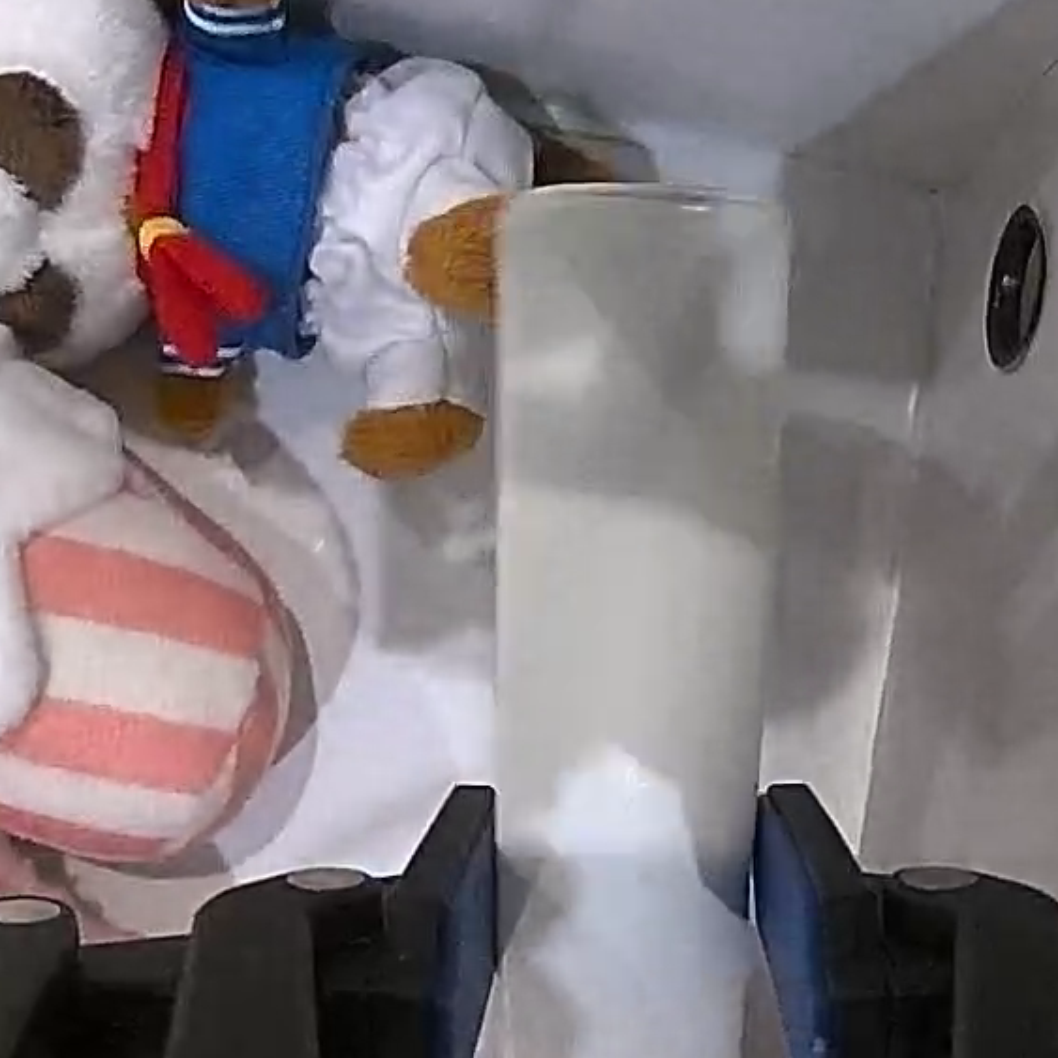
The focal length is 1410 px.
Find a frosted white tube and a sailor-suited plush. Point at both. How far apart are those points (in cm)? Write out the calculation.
Frosted white tube: pixel (637, 553), depth ≈ 12.6 cm
Sailor-suited plush: pixel (108, 173), depth ≈ 18.9 cm
Gap across the image ≈ 9.3 cm
Depth gap = 18.9 - 12.6 = 6.3 cm
Distance = sqrt(gap across the image^2 + depth gap^2) = sqrt(9.3^2 + 6.3^2) = 11.2 cm
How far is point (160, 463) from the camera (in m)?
0.23
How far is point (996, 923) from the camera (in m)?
0.10
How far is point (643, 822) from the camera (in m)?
0.13
